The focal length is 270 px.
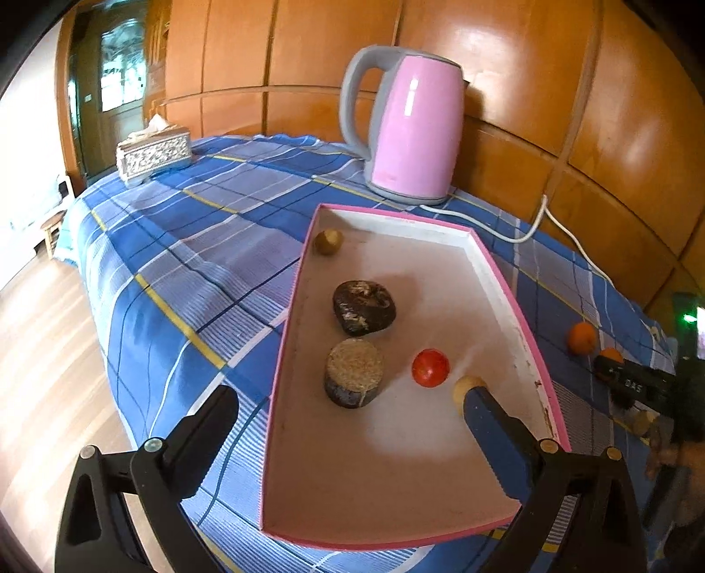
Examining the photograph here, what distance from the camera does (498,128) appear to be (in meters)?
0.385

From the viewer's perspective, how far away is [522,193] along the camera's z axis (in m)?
0.432

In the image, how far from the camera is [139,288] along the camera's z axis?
0.209 metres

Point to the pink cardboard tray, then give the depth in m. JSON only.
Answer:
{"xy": [282, 379], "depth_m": 0.151}

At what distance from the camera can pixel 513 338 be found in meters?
0.205

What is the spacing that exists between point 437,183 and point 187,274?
0.361 meters

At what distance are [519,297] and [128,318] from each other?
0.419m

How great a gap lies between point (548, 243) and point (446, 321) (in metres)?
0.368

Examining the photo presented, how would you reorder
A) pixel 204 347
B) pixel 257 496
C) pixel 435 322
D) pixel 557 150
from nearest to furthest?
pixel 257 496
pixel 204 347
pixel 435 322
pixel 557 150

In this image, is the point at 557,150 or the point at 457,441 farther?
the point at 557,150

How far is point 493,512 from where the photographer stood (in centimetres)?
11.6

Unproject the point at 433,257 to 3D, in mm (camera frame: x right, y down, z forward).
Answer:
(93, -56, 290)

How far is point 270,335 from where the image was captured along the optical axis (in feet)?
0.632

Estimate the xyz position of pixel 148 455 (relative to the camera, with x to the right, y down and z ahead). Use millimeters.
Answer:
(-58, 43, 53)

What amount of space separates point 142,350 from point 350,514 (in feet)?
0.676

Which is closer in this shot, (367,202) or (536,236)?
(367,202)

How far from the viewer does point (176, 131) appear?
0.399 meters

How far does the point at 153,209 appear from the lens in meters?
0.320
